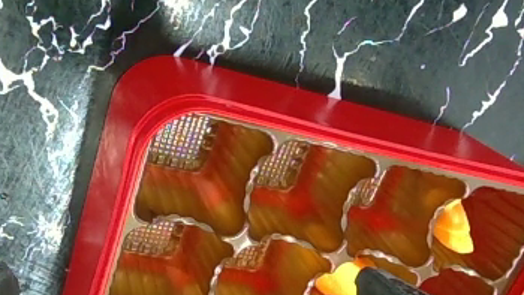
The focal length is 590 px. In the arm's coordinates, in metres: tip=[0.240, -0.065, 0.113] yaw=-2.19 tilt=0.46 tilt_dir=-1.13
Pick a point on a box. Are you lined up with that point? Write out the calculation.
Box: at (96, 286)
Spot straight below the gripper: (132, 135)
Gap right in the picture ≈ -0.021 m
Gap up in the picture ≈ -0.040 m
Picture right, in the arm's axes = (cos(yaw), sin(yaw)) = (cos(-2.19), sin(-2.19)) = (-0.580, -0.814)
Picture up, in the arm's axes = (-sin(yaw), cos(yaw)) = (0.814, -0.580)
Move = gap right * picture right + gap up * picture up = -0.021 * (-0.580, -0.814) + (-0.040) * (0.814, -0.580) = (-0.020, 0.040) m
Target = tip + move = (0.240, -0.065) + (-0.020, 0.040) = (0.220, -0.025) m
Length of the move = sqrt((-0.020)^2 + 0.040^2) = 0.045 m
Lined up (within 0.02 m)? 0.045 >= 0.02, so no
